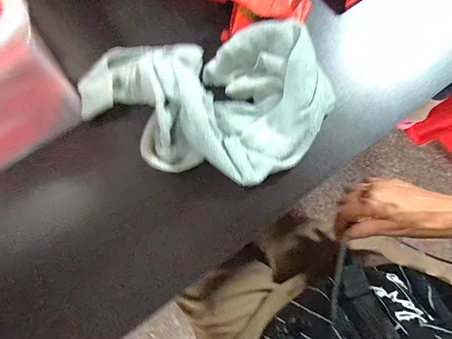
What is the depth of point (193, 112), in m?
0.249
